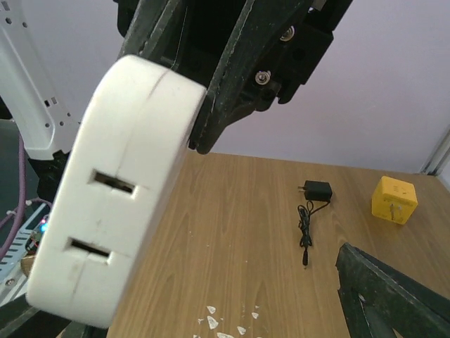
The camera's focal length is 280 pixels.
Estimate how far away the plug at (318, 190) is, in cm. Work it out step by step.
True size ~ 6.0 cm
Opposite edges: (301, 189), (332, 192)
Apparent size = sqrt((332 - 301)**2 + (192 - 189)**2) = 31 px
Depth = focal length * true size / apparent size = 280 * 6.0 / 31 = 54.2 cm
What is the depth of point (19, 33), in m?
0.306
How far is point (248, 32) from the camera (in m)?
0.078
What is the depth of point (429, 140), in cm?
67.4
